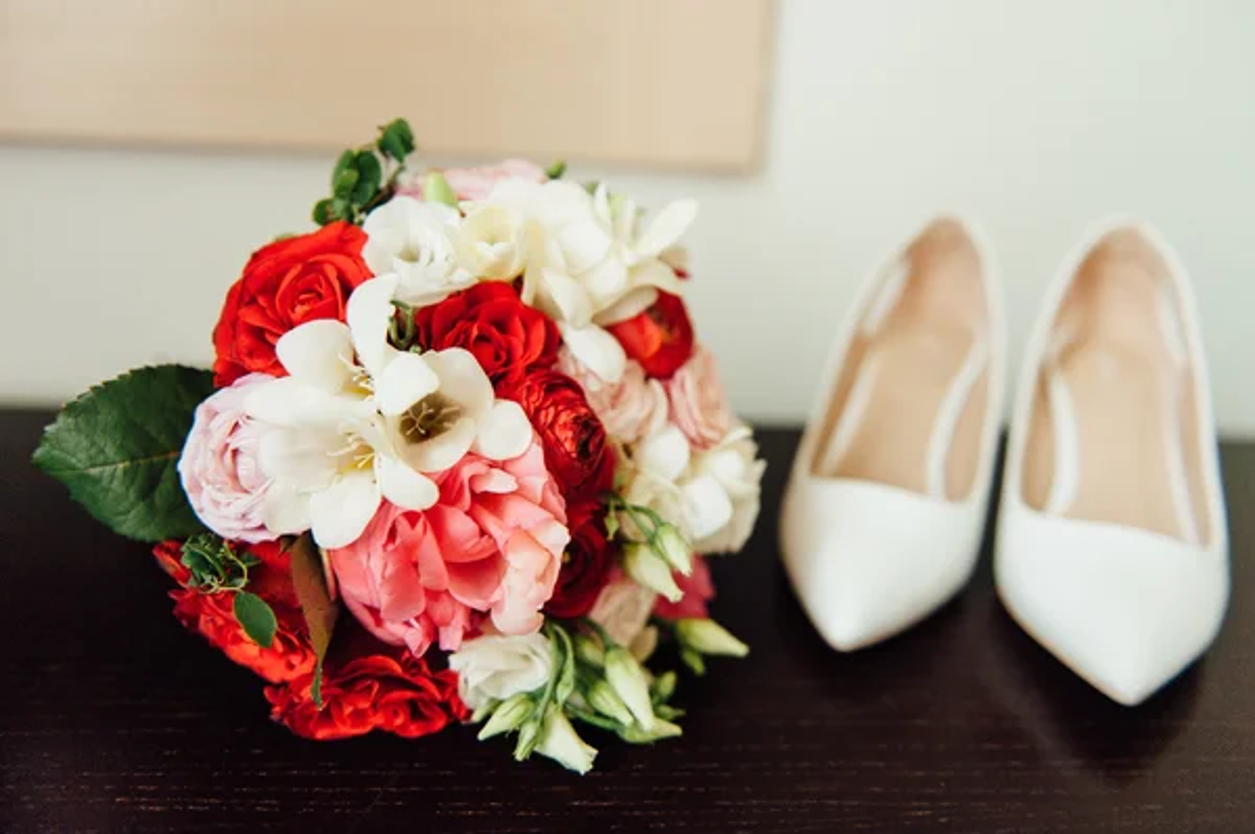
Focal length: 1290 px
- Between the surface at (149, 513) and the surface at (438, 88), what's closest to the camera? Reply in plain English.
- Closer: the surface at (149, 513)
- Measure how far the bridal bouquet located at (438, 460) and the pink rose located at (459, 557) are from each other. I need it in millimetres. Reply in plain English.
- Best guess: 29mm.
- How far away does the bridal bouquet sit from the point where this was shot? I need it in millimetres. Reply in plain English.
- Estimated at 373mm.
- Estimate the distance between the camera and the pink rose located at (459, 557). I need it in millimetres. Reply in plain English.
- It's roughly 376mm from the lens.
- From the camera, how far is the surface at (237, 406)? I need it in millimetres. Reply in plain English.
- About 382mm from the camera.
- Estimate the camera's range to the surface at (662, 554). I need it in millimetres. Reply in plain English.
- The depth is 410mm.
